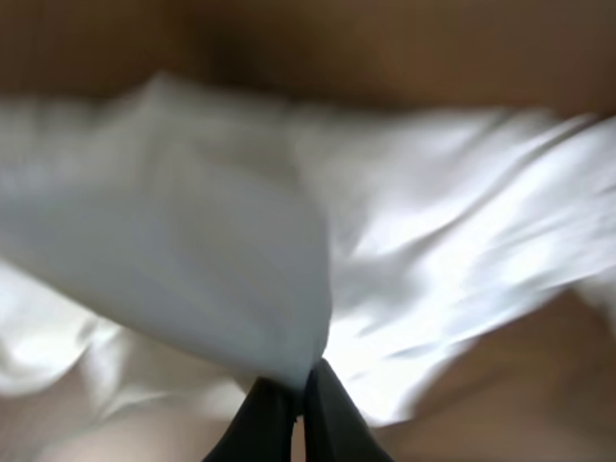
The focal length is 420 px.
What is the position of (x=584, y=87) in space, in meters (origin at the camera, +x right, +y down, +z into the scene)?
(0.238, -0.123, 0.361)

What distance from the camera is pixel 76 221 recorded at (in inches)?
8.03

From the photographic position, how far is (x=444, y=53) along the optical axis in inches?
12.11

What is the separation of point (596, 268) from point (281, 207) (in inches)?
10.70

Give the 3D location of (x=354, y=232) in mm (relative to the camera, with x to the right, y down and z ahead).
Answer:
(29, 1, 259)

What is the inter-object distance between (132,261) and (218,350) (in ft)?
0.21

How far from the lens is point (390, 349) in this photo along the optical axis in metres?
0.27

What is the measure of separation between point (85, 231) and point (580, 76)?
401 mm

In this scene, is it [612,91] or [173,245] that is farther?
[612,91]

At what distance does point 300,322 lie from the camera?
23.9cm

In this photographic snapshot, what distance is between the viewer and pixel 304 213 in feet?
0.82

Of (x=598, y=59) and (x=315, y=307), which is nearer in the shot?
(x=315, y=307)

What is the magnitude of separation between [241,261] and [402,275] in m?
0.10

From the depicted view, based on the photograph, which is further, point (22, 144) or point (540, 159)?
point (540, 159)

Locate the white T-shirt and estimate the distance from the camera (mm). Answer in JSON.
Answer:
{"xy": [207, 258], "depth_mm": 223}

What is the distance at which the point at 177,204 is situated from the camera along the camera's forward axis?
222mm

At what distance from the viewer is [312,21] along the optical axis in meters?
0.27

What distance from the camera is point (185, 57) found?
9.33 inches
